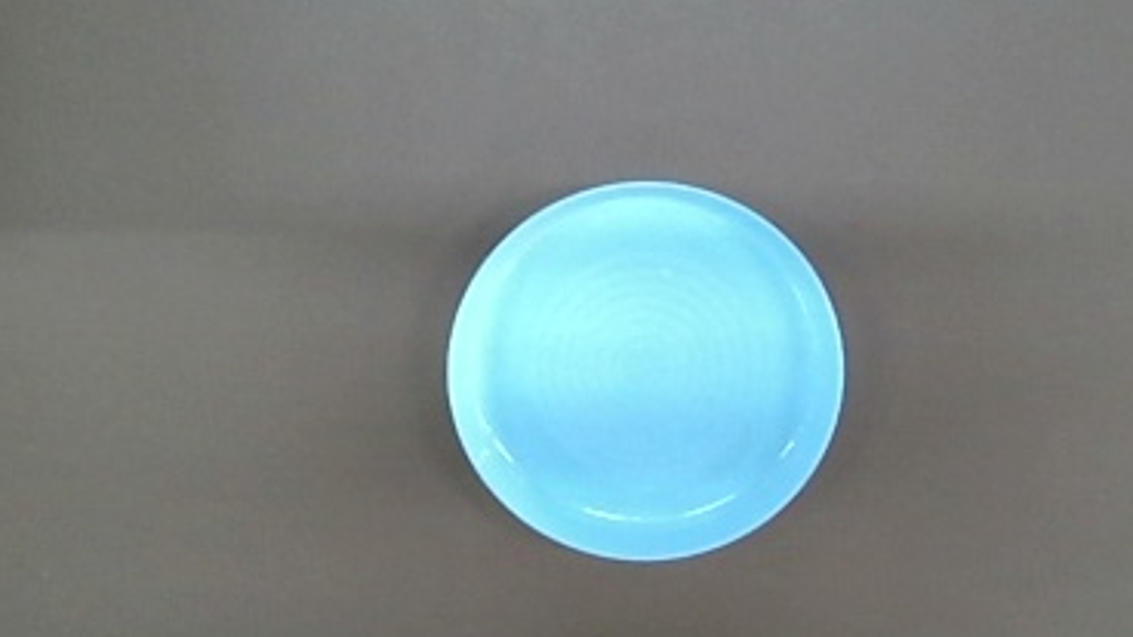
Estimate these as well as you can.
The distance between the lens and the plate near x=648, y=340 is 56.7 cm.
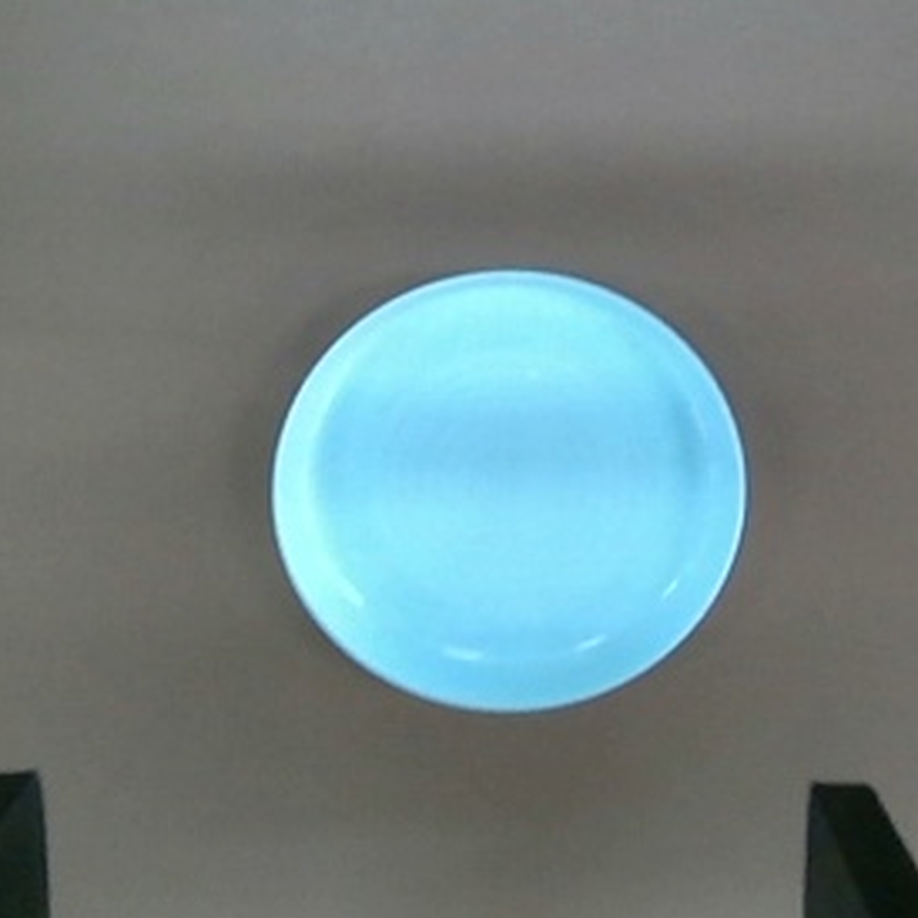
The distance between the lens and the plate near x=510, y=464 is 52.1 cm.
